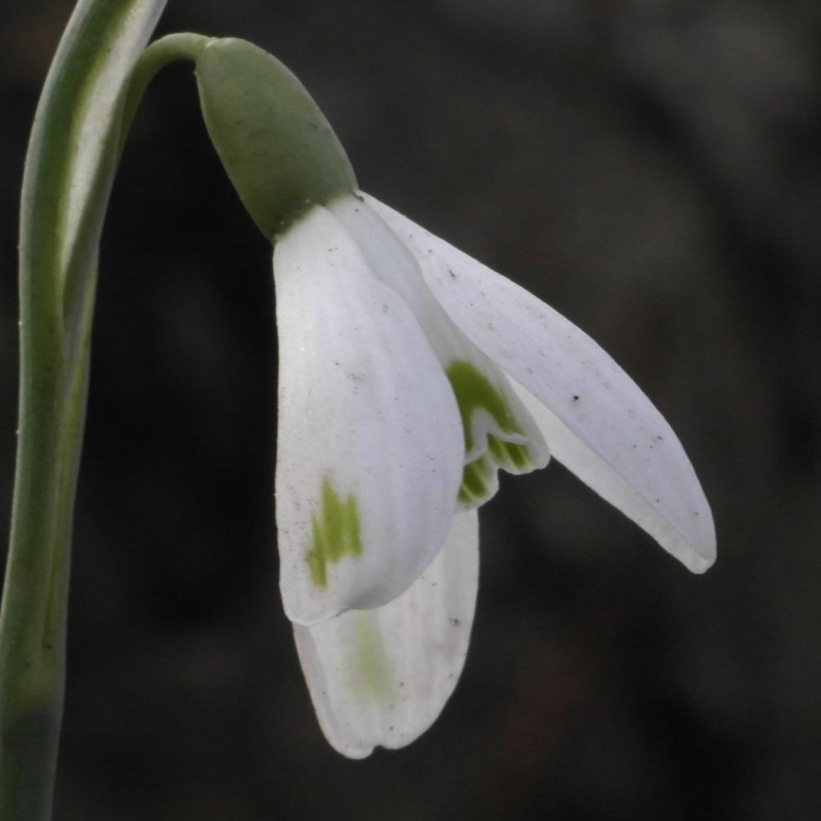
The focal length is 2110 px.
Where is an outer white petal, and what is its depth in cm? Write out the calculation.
Position in the image: (355, 429)
Edges: (324, 210), (371, 606)
Size in the image = sqrt((371 - 324)^2 + (606 - 210)^2) = 399 px
True size: about 2.1 cm
Distance from the camera = focal length * true size / size in the image = 2110 * 2.1 / 399 = 11.1 cm
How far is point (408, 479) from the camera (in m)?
0.107
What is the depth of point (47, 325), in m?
0.118
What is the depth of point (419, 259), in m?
0.118
